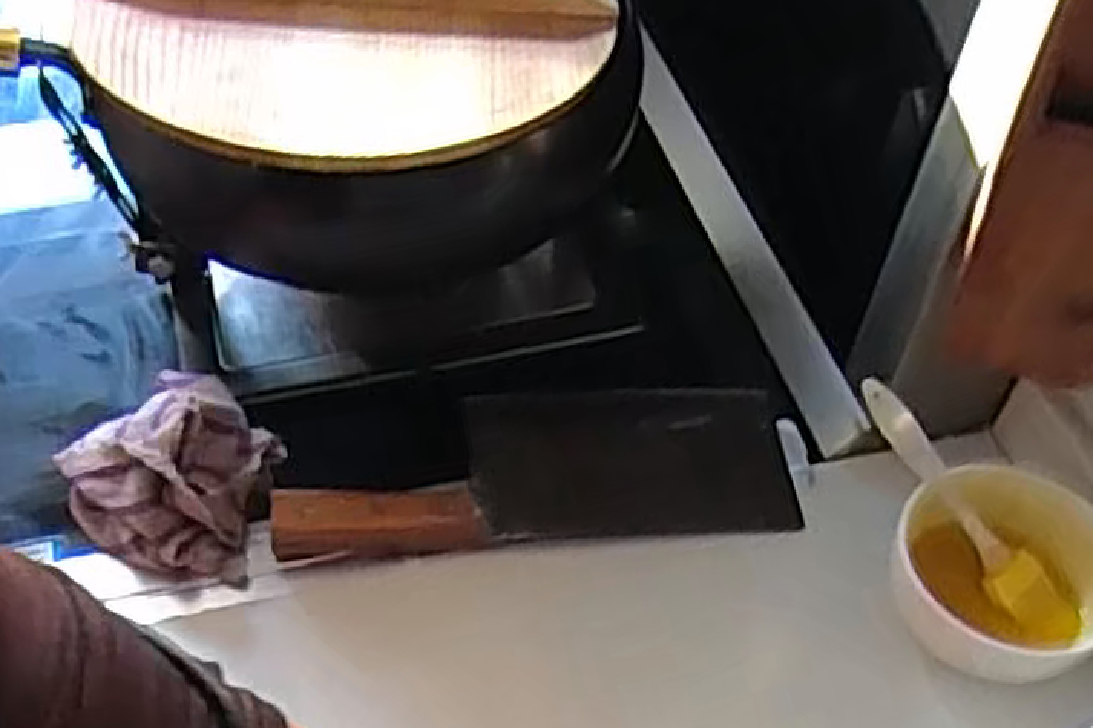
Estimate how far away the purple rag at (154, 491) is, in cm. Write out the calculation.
Edges: (53, 459), (283, 459)
Physical span across the line of sight ≈ 12.5 cm
Span in the image = 283 - 53 = 230 px
Focal length ≈ 1200 px
Depth = focal length × physical span / span in the image = 1200 × 12.5 / 230 = 65.2 cm
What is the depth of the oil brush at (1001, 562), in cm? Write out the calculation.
Edges: (861, 390), (1079, 637)
Physical span across the line of sight ≈ 16.5 cm
Span in the image = √((1079 - 861)² + (637 - 390)²) = 329 px
Depth = focal length × physical span / span in the image = 1200 × 16.5 / 329 = 60.2 cm
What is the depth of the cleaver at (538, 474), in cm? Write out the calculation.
Edges: (272, 491), (787, 458)
Physical span across the line of sight ≈ 28.4 cm
Span in the image = √((787 - 272)² + (491 - 458)²) = 516 px
Depth = focal length × physical span / span in the image = 1200 × 28.4 / 516 = 66.0 cm
